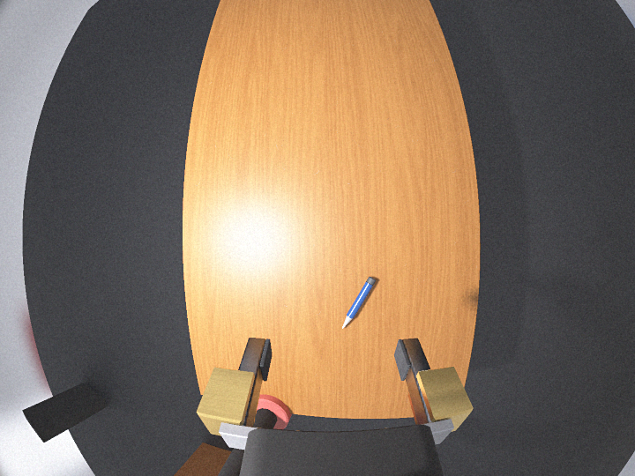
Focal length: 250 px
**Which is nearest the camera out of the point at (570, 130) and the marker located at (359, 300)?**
marker located at (359, 300)

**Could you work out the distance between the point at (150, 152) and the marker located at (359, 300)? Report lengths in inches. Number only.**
62.7

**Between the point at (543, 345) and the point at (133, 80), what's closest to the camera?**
point at (543, 345)

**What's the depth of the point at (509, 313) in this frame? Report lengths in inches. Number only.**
38.4

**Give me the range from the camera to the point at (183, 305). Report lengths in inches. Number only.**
49.5

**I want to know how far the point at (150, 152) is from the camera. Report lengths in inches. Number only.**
51.6

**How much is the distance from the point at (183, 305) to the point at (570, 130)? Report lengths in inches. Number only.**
99.6

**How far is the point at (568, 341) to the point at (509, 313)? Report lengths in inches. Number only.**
23.5

